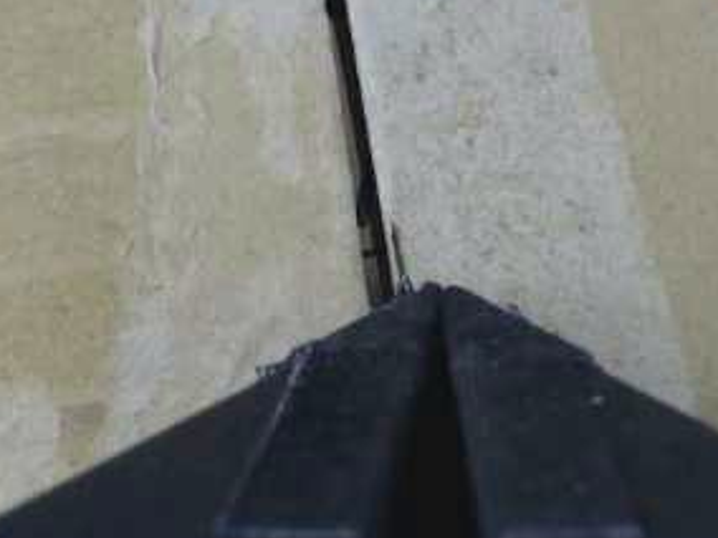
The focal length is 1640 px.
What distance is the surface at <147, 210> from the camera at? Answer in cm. ~16.2 centimetres
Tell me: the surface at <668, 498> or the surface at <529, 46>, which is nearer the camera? the surface at <668, 498>
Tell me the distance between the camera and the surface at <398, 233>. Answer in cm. ~15.9 centimetres
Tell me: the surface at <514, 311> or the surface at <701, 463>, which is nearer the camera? the surface at <701, 463>
